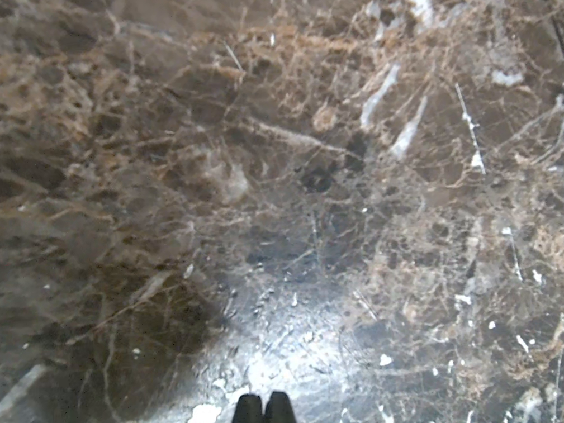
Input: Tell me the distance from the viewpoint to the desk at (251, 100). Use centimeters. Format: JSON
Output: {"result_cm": 11}
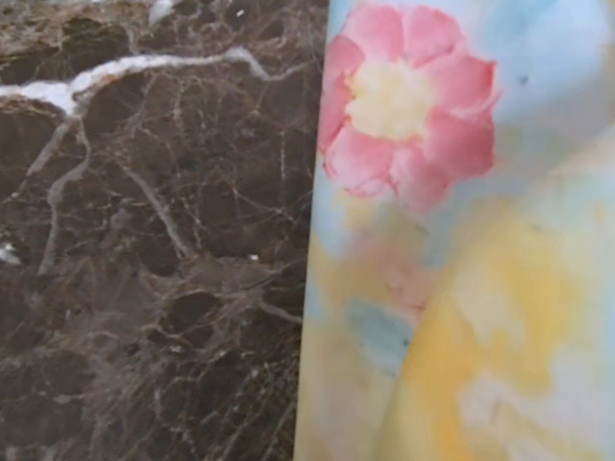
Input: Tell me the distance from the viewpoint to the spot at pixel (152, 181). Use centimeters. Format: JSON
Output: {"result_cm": 14}
